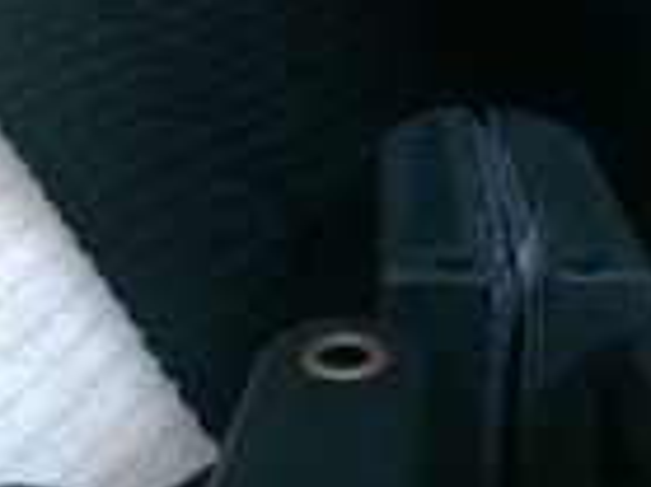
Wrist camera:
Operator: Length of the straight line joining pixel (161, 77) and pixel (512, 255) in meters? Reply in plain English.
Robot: Around 0.057 meters, point to point.
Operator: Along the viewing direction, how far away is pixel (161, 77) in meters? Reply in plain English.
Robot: 0.120 meters from the camera.
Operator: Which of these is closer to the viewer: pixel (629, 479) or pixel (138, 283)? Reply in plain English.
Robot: Looks like pixel (629, 479).
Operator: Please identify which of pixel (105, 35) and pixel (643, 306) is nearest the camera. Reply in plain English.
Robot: Pixel (643, 306), it seems.
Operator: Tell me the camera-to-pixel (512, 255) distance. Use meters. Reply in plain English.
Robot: Estimated at 0.079 meters.
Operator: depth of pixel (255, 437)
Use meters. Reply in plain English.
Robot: It's about 0.065 meters away.
